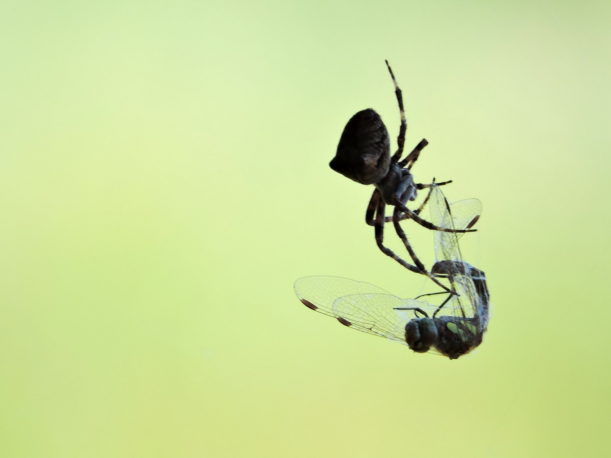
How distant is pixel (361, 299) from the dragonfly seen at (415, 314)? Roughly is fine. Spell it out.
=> One centimetre.
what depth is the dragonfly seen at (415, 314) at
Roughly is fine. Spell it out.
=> Ten centimetres.
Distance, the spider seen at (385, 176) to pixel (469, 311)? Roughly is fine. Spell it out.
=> Three centimetres.
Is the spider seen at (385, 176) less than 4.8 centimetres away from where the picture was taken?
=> No.
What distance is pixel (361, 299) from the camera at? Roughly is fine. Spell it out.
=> Ten centimetres.
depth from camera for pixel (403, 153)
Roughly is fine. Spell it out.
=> Eleven centimetres.
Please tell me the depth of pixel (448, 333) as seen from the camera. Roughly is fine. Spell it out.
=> Nine centimetres.
